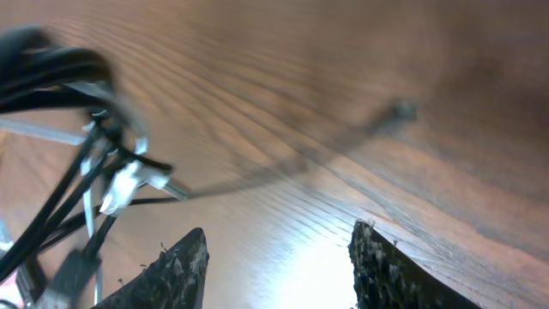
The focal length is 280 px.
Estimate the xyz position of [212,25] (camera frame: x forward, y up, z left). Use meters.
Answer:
(0.271, 0.125, 0.058)

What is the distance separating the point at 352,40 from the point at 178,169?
0.207m

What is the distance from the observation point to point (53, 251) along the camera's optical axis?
19.58 inches

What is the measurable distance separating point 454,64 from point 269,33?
13.7 cm

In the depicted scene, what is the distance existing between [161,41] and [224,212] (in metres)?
0.214

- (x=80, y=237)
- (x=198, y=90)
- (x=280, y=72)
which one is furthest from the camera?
(x=80, y=237)

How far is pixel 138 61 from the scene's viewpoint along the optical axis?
0.350m

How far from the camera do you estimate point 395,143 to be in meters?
0.169

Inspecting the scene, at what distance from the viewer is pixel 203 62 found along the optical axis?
0.276 meters

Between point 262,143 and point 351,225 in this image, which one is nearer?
point 351,225

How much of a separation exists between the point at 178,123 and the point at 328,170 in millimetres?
178

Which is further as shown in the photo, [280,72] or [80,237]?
[80,237]

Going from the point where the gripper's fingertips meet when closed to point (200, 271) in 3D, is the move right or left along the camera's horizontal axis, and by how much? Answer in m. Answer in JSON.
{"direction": "left", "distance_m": 0.024}

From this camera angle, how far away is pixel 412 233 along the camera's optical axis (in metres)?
0.162

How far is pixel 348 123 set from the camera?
187 millimetres

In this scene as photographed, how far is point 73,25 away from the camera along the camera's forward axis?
19.10 inches

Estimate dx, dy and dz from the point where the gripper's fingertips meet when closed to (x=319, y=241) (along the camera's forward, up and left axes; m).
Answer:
(0.101, -0.028, -0.034)

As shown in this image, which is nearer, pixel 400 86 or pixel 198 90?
pixel 400 86

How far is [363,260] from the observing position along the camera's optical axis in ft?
0.258

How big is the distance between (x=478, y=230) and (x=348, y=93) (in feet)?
0.351

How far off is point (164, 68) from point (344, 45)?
0.703ft

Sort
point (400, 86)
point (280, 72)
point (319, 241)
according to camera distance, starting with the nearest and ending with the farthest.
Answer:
point (400, 86), point (319, 241), point (280, 72)

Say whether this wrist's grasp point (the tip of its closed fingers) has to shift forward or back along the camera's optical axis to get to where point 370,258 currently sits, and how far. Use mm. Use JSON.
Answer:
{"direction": "back", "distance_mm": 19}

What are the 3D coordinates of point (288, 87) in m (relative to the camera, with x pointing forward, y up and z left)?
(0.216, 0.051, -0.013)

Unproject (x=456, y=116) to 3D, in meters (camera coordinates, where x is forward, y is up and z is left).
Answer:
(0.151, 0.020, -0.101)

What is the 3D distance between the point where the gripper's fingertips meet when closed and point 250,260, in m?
0.148

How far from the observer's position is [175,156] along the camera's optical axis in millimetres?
296
